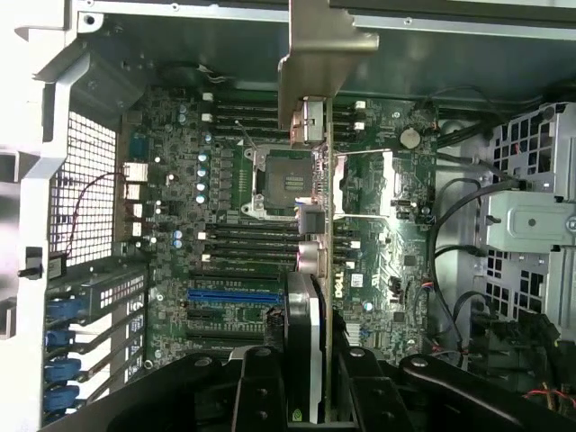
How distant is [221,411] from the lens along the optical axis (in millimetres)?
97

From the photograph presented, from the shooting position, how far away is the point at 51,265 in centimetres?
21.3

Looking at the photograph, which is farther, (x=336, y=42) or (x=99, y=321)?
(x=99, y=321)

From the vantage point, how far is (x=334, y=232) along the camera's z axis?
35.3cm

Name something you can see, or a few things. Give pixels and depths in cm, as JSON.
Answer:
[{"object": "gpu", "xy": [316, 306], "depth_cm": 12.3}]

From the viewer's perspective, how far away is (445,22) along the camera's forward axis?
208mm

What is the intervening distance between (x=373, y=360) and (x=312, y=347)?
0.022 m

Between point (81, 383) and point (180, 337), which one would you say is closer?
point (81, 383)

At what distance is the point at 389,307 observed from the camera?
0.356 metres

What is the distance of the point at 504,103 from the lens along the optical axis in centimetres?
34.8

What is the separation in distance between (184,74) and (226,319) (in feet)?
0.774

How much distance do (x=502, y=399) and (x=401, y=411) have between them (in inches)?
1.08

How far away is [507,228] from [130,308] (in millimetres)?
326

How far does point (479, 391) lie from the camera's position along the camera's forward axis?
0.087 metres

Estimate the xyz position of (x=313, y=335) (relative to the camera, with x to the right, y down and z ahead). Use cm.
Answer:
(0.9, 3.9, 11.9)

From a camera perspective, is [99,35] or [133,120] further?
[133,120]

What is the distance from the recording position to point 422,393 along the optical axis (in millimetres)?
95

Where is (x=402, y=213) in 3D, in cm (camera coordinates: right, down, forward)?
(11.4, -0.6, 34.9)
